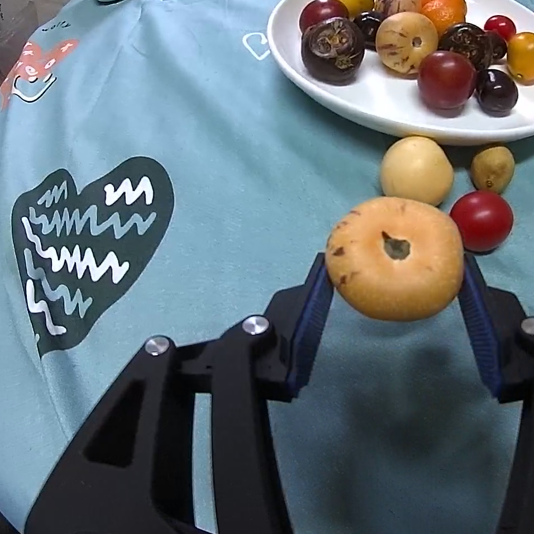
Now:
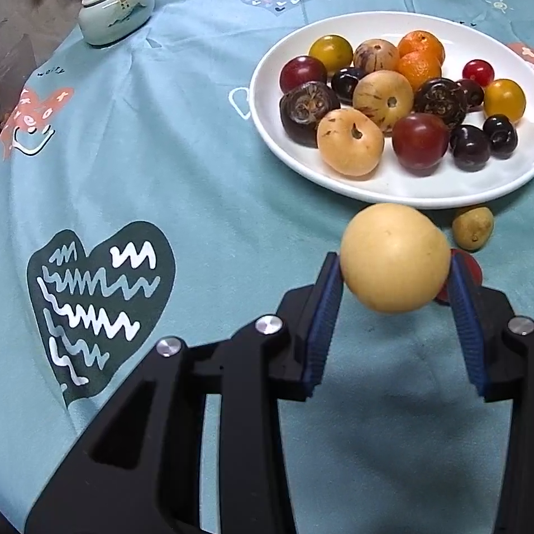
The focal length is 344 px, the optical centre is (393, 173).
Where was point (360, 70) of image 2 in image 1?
[382, 14]
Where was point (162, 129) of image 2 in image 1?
[171, 70]
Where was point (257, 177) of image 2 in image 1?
[272, 112]
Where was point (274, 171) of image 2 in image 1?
[290, 107]
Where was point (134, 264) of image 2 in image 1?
[129, 200]
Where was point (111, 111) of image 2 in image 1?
[118, 57]
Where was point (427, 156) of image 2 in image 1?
[453, 94]
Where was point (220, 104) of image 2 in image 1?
[234, 47]
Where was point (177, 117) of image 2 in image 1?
[188, 58]
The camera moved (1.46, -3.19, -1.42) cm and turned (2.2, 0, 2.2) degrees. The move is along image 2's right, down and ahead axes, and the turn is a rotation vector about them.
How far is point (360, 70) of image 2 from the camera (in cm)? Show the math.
Same point in image 1: (382, 14)
Lens distortion: too large to triangulate
Depth by eye ≈ 27.4 cm
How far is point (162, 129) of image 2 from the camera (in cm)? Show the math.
Same point in image 1: (171, 70)
Lens distortion: too large to triangulate
Depth by eye ≈ 25.6 cm
